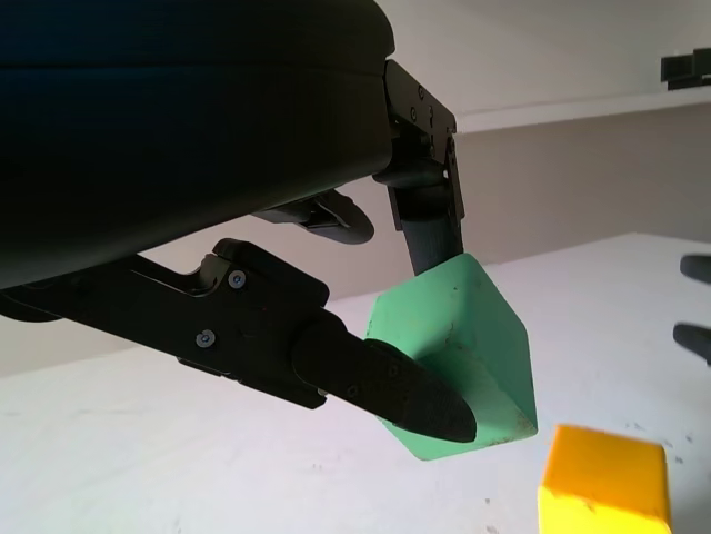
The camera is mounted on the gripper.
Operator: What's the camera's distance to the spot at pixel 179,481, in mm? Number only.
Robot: 311
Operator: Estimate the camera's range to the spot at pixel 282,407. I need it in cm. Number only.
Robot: 37.6
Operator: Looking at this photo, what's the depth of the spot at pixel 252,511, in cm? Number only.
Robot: 27.7
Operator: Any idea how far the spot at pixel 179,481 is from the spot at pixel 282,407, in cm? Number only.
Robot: 9.7
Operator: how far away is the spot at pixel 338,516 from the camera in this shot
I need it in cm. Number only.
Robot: 26.4
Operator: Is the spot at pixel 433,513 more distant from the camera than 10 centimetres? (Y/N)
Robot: Y
